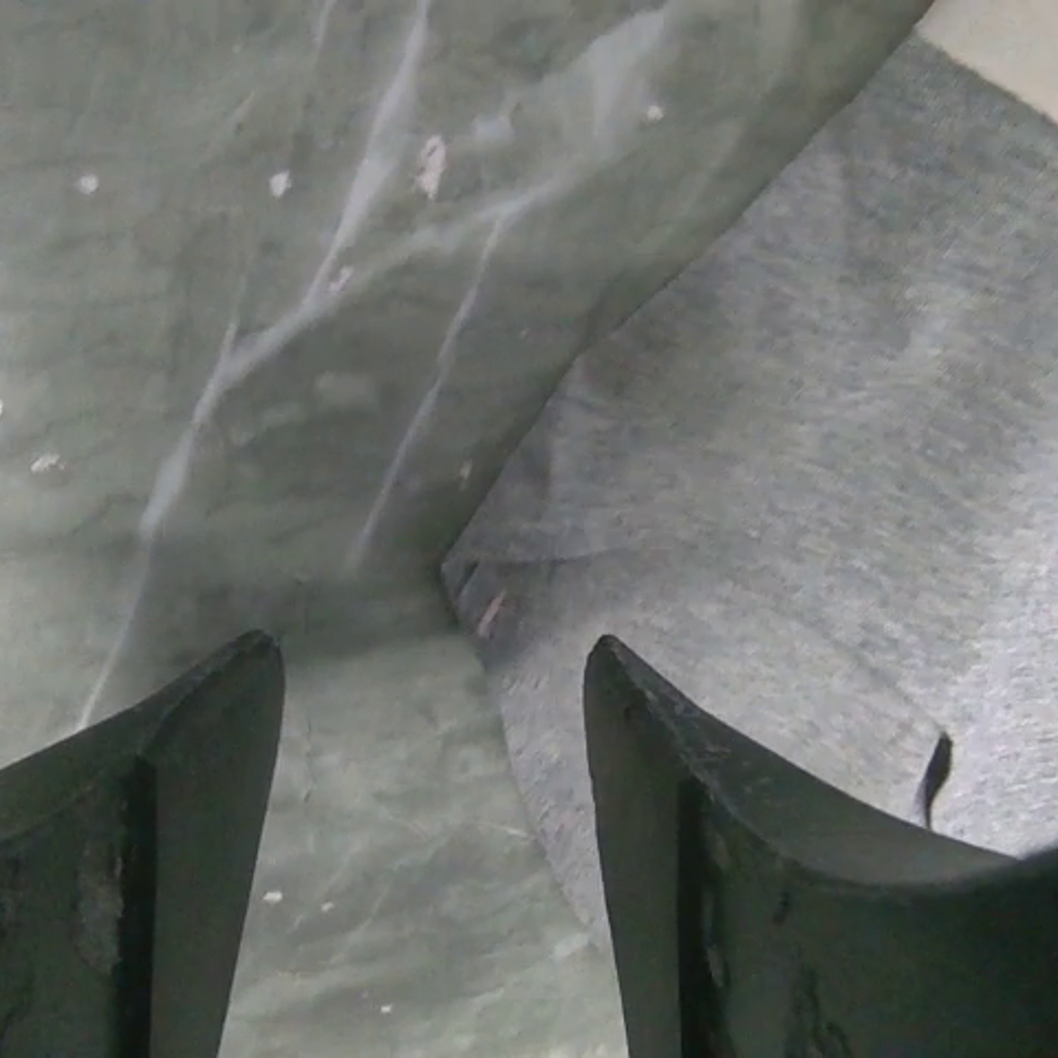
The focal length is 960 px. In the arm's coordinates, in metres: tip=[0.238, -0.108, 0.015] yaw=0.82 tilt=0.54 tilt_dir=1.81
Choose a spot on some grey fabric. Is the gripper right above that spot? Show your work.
Grey fabric: at (953, 479)
Where the gripper would land: (413, 617)
Offset right in the image ≈ 0.103 m
Offset up in the image ≈ 0.014 m
Image right, in the arm's axes = (cos(yaw), sin(yaw)) = (cos(0.82), sin(0.82)) = (0.682, 0.731)
Image up, in the arm's axes = (-sin(yaw), cos(yaw)) = (-0.731, 0.682)
Move = offset right * image right + offset up * image up = 0.103 * (0.682, 0.731) + 0.014 * (-0.731, 0.682) = (0.060, 0.085) m
New position = tip + move = (0.238, -0.108) + (0.060, 0.085) = (0.298, -0.023) m
Length of the move = sqrt(0.060^2 + 0.085^2) = 0.104 m
Lined up (within 0.02 m)? 0.104 >= 0.02, so no
